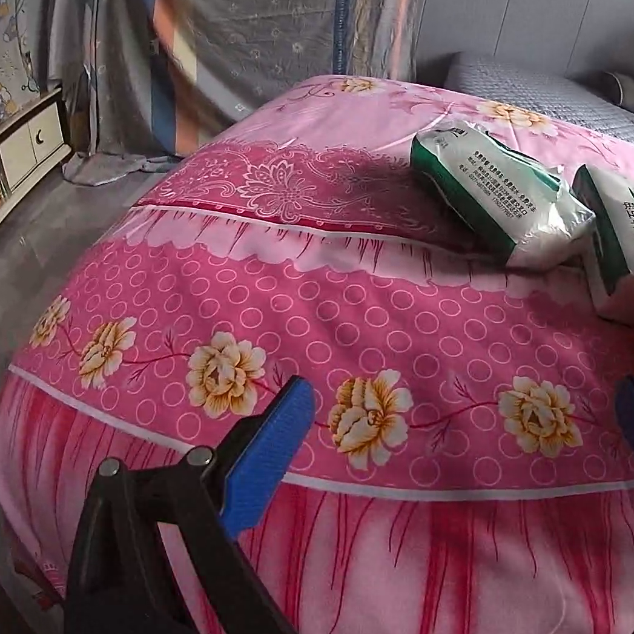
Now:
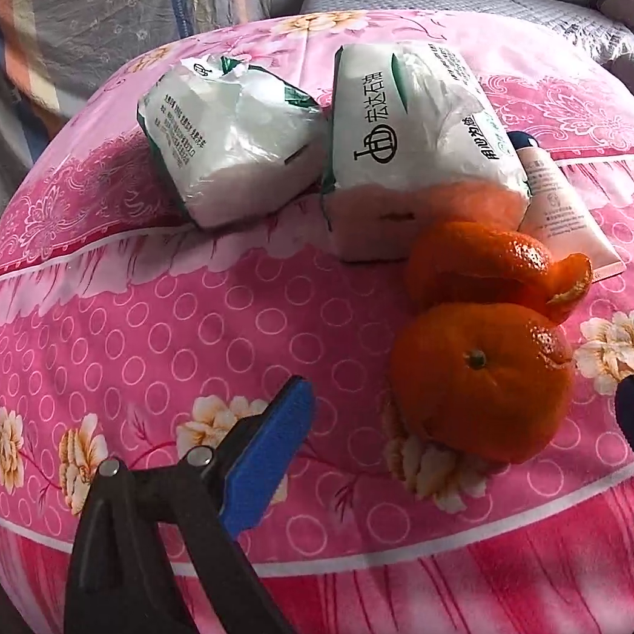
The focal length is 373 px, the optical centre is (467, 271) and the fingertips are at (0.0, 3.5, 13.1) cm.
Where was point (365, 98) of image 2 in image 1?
[631, 220]
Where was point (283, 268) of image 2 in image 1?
[563, 309]
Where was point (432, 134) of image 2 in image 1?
out of view
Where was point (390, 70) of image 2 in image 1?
out of view
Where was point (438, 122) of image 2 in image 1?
out of view
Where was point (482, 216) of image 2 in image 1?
out of view
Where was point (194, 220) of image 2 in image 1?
[502, 257]
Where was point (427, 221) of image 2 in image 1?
out of view
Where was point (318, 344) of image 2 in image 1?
[592, 360]
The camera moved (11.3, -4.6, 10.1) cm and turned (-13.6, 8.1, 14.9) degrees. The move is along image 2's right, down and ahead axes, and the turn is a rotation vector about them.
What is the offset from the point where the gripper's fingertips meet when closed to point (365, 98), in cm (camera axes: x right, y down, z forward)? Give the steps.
Same point in image 1: (631, 220)
Lens distortion: too large to triangulate
Estimated depth ≈ 15.6 cm
Right of the camera ≈ -4.8 cm
Down from the camera ≈ -8.1 cm
From the fingertips = (right, down, depth) - fingertips = (-4.8, -8.1, 15.6) - (0.0, 3.5, 13.1) = (-4.8, -11.6, 2.5) cm
Between the fingers? no
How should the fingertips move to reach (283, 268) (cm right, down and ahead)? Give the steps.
Same point in image 1: (563, 309)
Lens distortion: too large to triangulate
Estimated depth ≈ 15.8 cm
Right of the camera ≈ -8.5 cm
Down from the camera ≈ -0.1 cm
From the fingertips = (right, down, depth) - fingertips = (-8.5, -0.1, 15.8) - (0.0, 3.5, 13.1) = (-8.5, -3.6, 2.7) cm
Between the fingers? no
